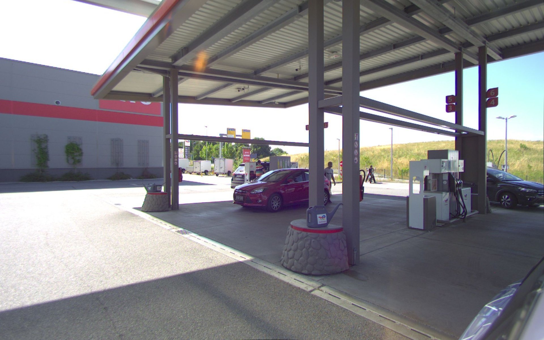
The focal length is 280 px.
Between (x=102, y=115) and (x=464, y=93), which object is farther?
(x=102, y=115)

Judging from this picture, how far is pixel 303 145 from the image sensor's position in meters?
14.9

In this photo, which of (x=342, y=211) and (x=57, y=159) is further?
(x=57, y=159)

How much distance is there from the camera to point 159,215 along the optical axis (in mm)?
8479

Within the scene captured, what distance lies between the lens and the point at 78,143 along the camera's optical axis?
80.3 feet

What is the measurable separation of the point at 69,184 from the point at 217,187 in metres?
11.2

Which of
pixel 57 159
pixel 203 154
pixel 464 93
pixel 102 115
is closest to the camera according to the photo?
pixel 464 93

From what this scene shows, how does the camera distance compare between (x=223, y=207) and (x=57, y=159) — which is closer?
(x=223, y=207)

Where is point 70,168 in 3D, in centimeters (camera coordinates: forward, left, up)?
(2406, 1693, -14)

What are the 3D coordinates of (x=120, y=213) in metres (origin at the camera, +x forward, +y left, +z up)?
(8.93, 4.69, -1.42)

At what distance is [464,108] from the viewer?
1016 centimetres

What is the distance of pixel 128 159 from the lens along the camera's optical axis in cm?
2712

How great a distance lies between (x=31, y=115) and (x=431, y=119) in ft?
91.4

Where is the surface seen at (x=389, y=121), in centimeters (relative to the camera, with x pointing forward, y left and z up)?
(661, -284, 101)

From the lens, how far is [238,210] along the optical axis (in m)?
9.56

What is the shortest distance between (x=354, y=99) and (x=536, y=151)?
189ft

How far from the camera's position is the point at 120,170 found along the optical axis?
87.1ft

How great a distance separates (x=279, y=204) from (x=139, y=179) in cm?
2162

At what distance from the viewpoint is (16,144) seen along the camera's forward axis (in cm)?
2186

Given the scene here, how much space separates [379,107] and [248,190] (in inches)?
216

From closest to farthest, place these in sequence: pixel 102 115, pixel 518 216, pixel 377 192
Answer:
pixel 518 216, pixel 377 192, pixel 102 115

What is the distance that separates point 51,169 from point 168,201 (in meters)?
20.0

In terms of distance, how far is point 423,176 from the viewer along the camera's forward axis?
681 cm
